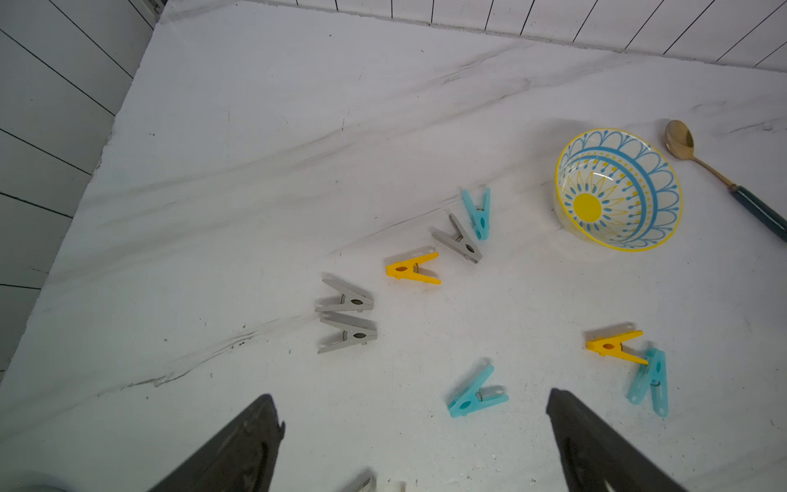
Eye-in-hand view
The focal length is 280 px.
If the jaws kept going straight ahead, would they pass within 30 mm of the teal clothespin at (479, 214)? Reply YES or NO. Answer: NO
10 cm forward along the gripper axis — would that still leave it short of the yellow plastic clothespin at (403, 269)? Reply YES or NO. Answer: YES
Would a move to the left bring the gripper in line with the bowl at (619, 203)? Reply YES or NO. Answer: NO
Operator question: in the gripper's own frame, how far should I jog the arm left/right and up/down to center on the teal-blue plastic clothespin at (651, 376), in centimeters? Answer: right 23.5 cm and down 13.4 cm
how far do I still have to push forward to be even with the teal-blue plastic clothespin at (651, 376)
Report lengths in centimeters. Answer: 12.0 cm
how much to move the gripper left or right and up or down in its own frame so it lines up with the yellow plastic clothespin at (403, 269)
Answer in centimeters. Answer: left 0.2 cm and down 5.7 cm
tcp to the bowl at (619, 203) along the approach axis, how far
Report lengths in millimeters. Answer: 228 mm
